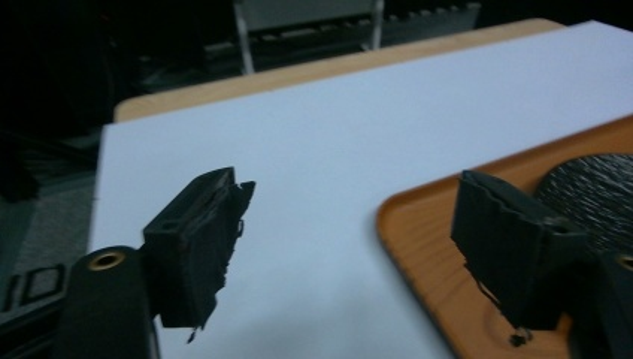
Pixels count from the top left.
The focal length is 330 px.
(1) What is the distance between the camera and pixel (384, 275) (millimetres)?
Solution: around 230mm
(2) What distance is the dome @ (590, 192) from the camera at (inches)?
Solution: around 10.1in
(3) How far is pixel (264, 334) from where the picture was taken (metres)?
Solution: around 0.203m
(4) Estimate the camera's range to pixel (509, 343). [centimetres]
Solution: around 19.3cm
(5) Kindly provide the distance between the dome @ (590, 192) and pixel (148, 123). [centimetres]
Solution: around 44.0cm
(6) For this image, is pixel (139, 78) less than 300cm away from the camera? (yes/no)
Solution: yes
